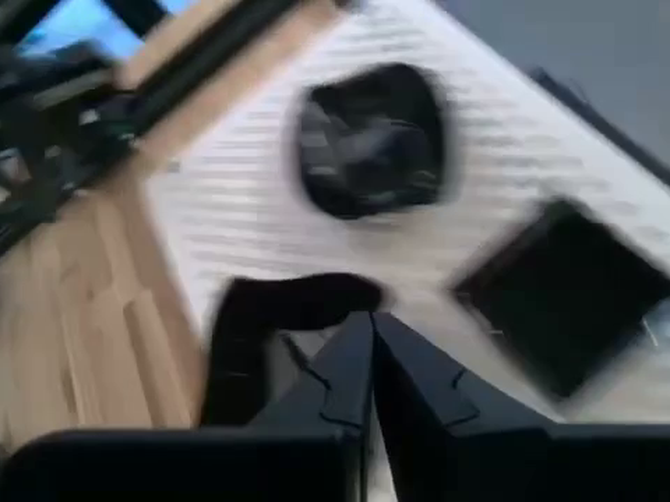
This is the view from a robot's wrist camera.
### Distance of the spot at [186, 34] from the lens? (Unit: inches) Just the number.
25.6

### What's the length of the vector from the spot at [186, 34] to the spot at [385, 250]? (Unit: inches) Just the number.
22.6

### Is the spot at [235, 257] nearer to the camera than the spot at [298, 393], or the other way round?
spot at [298, 393]

